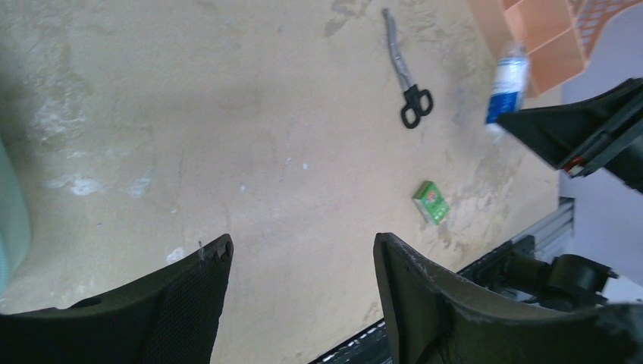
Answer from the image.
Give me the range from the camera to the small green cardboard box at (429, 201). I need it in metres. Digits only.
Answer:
0.443
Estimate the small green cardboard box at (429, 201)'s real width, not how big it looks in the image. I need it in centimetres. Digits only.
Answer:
3.7
